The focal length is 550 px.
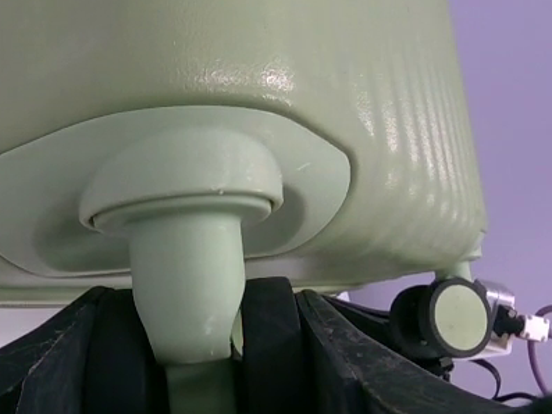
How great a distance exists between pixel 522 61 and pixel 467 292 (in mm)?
475

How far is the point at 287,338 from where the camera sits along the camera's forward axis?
11.5cm

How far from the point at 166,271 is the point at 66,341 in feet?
0.079

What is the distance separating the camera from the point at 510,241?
31.14 inches

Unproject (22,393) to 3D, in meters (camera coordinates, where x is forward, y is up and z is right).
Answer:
(0.077, -0.028, -0.038)

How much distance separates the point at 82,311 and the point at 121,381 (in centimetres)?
1.9

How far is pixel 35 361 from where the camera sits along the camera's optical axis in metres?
0.087

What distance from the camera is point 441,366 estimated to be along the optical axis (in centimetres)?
42.5

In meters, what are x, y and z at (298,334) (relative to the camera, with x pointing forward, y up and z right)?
(0.116, -0.027, 0.005)

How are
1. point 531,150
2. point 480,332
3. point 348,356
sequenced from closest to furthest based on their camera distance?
point 348,356 < point 480,332 < point 531,150

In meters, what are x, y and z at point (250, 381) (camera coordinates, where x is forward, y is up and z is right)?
(0.109, -0.035, -0.005)

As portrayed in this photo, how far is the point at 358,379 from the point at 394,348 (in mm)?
356

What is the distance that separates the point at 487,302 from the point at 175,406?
36.3 centimetres

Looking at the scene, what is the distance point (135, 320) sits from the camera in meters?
0.116

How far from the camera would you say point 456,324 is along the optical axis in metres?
0.412

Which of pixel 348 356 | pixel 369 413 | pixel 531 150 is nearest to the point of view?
pixel 369 413

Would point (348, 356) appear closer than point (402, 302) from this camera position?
Yes

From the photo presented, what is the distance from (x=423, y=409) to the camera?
2.65 inches

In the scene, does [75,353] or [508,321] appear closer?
[75,353]

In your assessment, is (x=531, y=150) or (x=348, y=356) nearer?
(x=348, y=356)

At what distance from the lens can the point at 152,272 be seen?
0.364 feet

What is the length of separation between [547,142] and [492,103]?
8.9 cm

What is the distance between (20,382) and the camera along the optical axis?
3.06 inches
